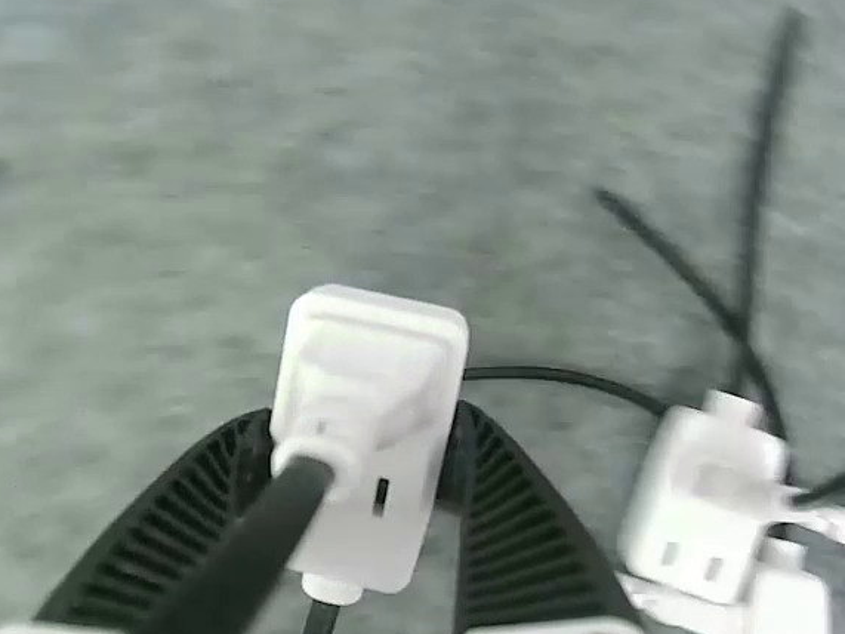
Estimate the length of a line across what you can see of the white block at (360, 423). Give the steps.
Physical span ≈ 6.2 cm
Opposite edges: (325, 600), (386, 295)
Span in pixels = √((386 - 325)² + (600 - 295)²) = 311 px
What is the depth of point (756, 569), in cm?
18.9
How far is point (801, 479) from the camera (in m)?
0.214
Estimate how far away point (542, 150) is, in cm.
21.4
